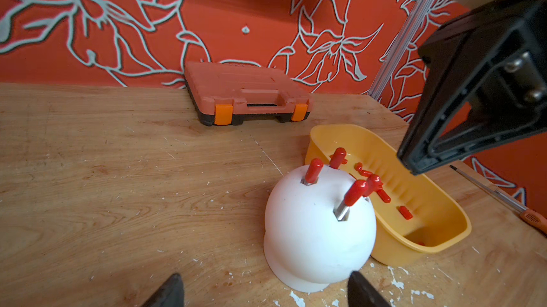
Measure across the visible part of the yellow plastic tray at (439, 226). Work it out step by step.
Actual size ≈ 24.8 cm
Opposite edges: (339, 124), (432, 253)
Size in pixels = sqrt((432 - 339)^2 + (253 - 124)^2) = 159 px
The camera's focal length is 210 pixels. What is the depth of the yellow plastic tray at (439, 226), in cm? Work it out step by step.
Distance from the camera = focal length * actual size / size in pixels = 210 * 24.8 / 159 = 32.8 cm
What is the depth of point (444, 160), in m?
0.135
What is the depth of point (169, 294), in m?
0.082
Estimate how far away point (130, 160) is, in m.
0.319
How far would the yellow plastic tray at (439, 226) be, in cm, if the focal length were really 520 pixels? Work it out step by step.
Distance from the camera = focal length * actual size / size in pixels = 520 * 24.8 / 159 = 81.1 cm
